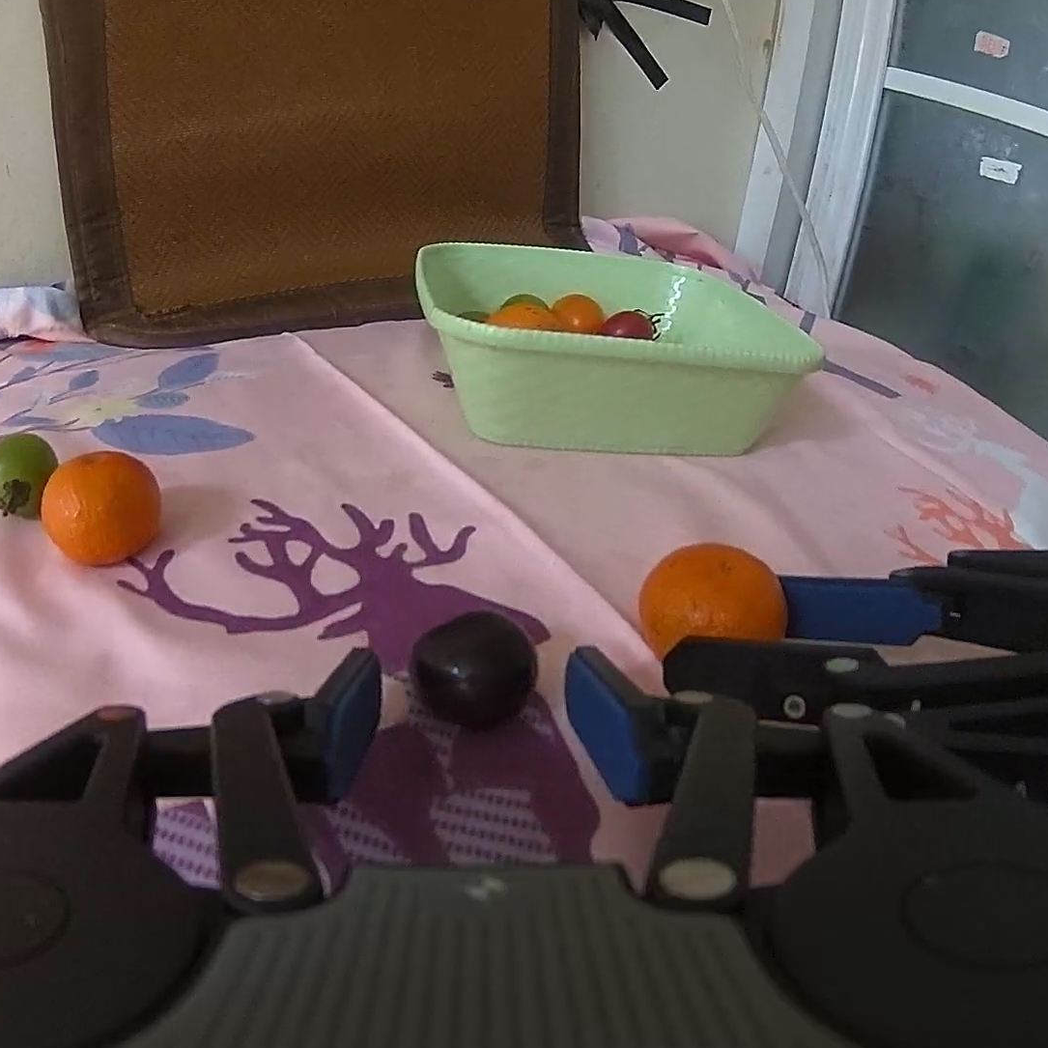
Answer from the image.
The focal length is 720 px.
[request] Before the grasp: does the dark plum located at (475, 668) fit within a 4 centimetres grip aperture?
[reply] yes
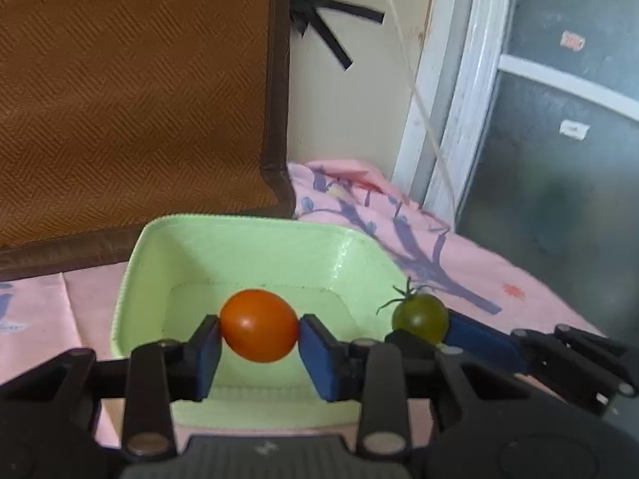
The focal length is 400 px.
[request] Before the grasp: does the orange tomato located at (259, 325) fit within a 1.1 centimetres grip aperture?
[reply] no
